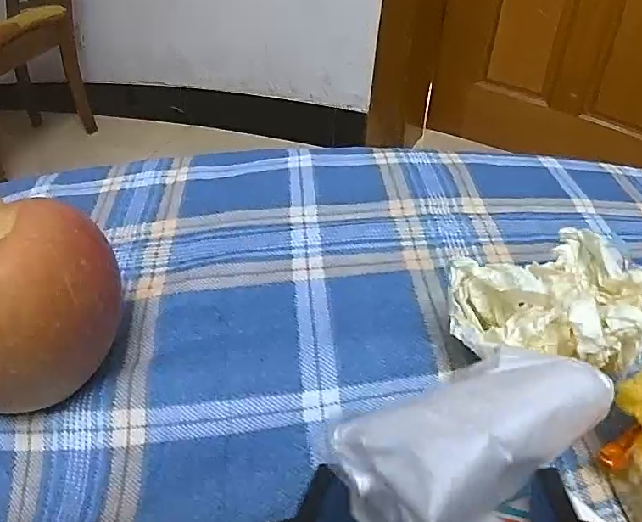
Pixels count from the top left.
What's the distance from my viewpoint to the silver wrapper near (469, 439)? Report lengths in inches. 4.0 in.
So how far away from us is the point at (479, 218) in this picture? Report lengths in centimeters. 24.5 cm.
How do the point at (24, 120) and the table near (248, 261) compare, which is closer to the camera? The table near (248, 261).
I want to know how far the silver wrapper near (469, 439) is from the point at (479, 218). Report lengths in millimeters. 161 mm.
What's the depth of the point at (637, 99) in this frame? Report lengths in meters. 1.195 m.
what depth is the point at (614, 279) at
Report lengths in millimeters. 149 mm.
